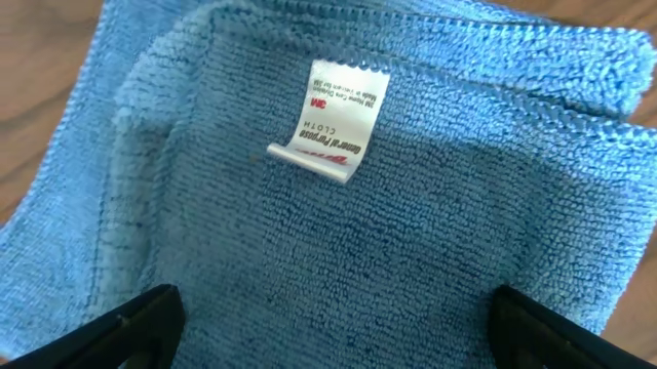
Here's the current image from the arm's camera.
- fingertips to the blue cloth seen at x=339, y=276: 0.009m
